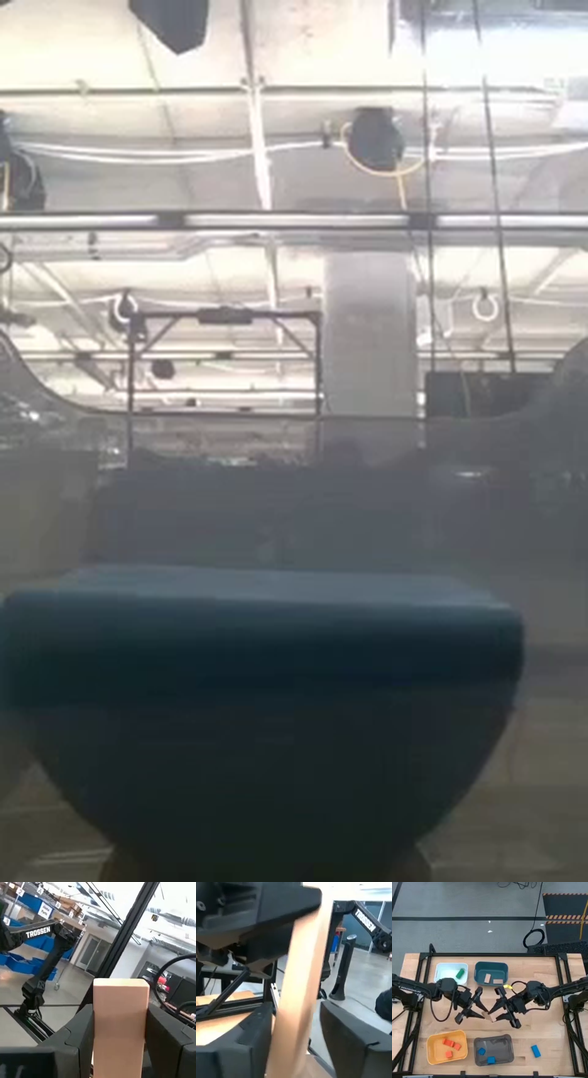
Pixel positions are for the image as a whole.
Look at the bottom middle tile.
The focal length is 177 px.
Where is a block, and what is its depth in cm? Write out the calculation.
Pixel: (299, 975)
Edges: (283, 978), (318, 984)
Size in pixels = √((318 − 283)² + (984 − 978)²) = 36 px
Actual size ≈ 2.0 cm
Depth = focal length × actual size ÷ size in pixels = 177 × 2.0 ÷ 36 = 9.8 cm
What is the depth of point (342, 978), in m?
2.816
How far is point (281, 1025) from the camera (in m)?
0.097
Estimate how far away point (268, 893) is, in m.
0.097
